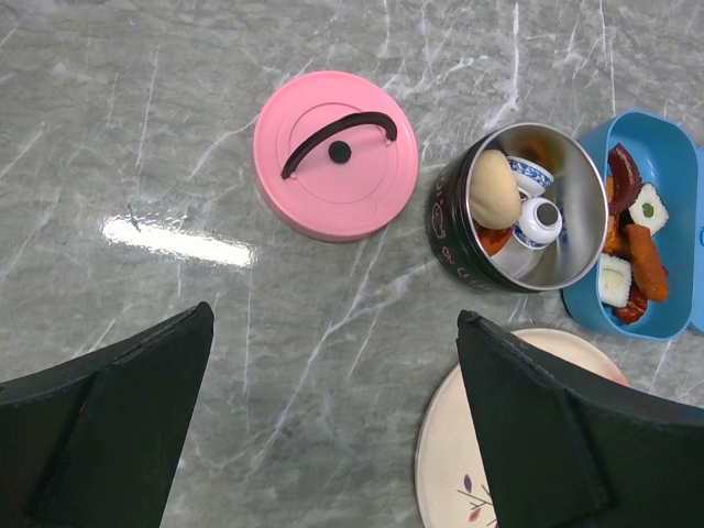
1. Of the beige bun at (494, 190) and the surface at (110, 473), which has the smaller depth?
surface at (110, 473)
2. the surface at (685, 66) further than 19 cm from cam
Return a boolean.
True
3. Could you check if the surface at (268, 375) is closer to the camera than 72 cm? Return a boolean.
True
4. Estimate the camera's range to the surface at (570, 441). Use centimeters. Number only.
7.2
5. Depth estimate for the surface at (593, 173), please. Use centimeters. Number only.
30.9
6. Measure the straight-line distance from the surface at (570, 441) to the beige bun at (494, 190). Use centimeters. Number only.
24.6
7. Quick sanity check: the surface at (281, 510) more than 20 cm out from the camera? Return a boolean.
True
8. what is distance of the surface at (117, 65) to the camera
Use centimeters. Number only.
29.0
